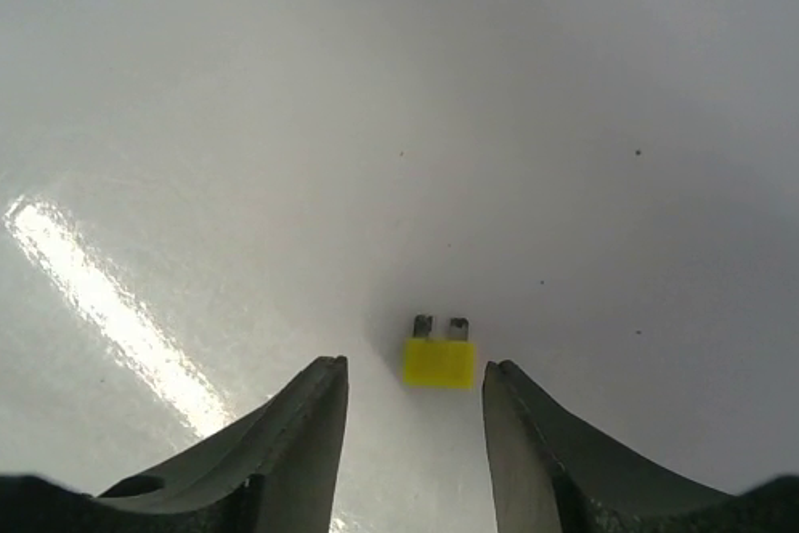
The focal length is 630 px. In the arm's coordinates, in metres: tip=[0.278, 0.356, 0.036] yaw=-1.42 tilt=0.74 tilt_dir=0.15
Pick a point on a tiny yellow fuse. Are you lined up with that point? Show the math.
Tiny yellow fuse: pixel (433, 363)
Spot straight below the gripper: (405, 352)
Error right in the image: about 0.008 m
Error up in the image: about -0.003 m
Image right, in the arm's axes = (cos(yaw), sin(yaw)) = (cos(-1.42), sin(-1.42)) = (0.150, -0.989)
Image up, in the arm's axes = (-sin(yaw), cos(yaw)) = (0.989, 0.150)
Move = error right * image right + error up * image up = 0.008 * (0.150, -0.989) + (-0.003) * (0.989, 0.150) = (-0.002, -0.008) m
Target = tip + move = (0.278, 0.356) + (-0.002, -0.008) = (0.276, 0.348) m
Distance to move = sqrt((-0.002)^2 + (-0.008)^2) = 0.008 m
Lined up (within 0.02 m)? 0.008 < 0.02, so yes
